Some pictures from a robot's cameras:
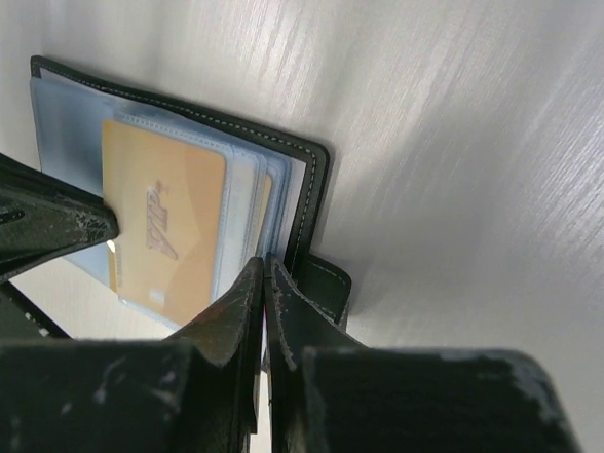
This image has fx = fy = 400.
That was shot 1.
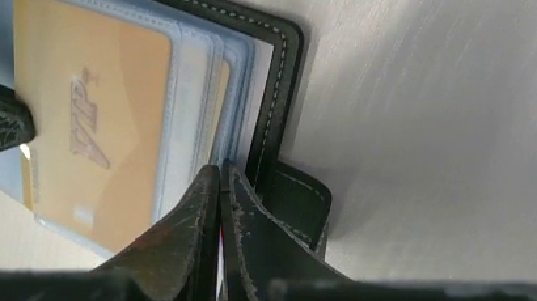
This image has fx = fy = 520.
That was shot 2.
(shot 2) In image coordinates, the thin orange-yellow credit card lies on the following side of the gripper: left.
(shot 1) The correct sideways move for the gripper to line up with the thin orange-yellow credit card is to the left.
